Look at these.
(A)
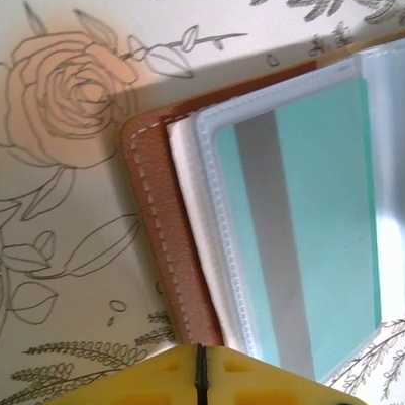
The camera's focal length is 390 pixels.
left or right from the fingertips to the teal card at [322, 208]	Right
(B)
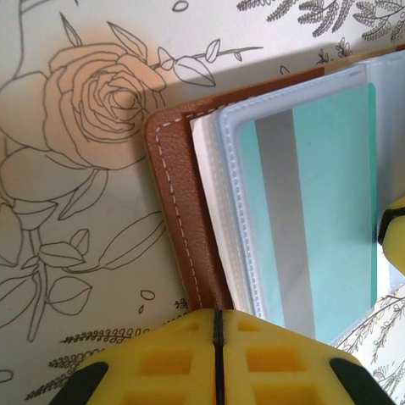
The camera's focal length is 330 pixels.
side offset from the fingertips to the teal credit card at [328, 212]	Right: 3.4cm
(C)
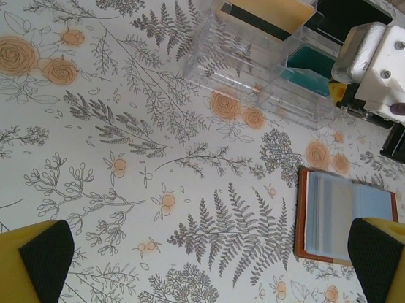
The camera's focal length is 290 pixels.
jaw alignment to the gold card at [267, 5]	Right: 6.3cm, up: 5.8cm
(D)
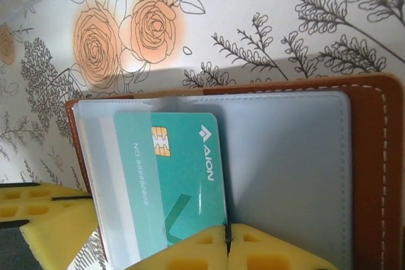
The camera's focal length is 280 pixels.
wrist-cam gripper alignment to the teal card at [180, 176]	Left: 1.7cm, up: 1.6cm
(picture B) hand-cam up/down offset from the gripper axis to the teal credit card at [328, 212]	Up: 2.5cm
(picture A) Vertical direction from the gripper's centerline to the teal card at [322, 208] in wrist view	Up
